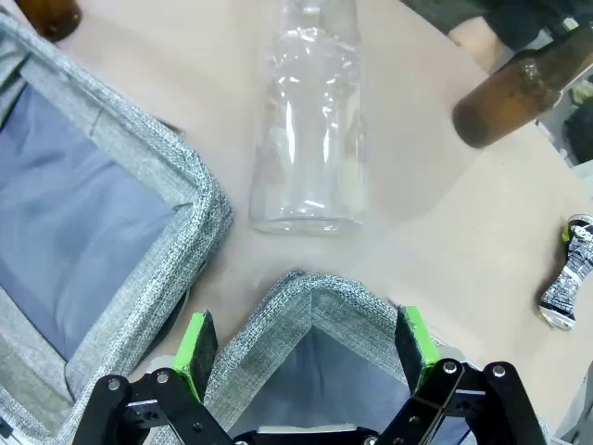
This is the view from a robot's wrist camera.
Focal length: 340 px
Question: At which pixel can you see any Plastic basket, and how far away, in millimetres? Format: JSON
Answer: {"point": [175, 198], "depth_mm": 233}

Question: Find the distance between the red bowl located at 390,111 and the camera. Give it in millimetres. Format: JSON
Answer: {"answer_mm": null}

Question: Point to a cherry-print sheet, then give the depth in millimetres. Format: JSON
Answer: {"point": null, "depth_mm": null}

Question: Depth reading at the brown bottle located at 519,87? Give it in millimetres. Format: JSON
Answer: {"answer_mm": 213}

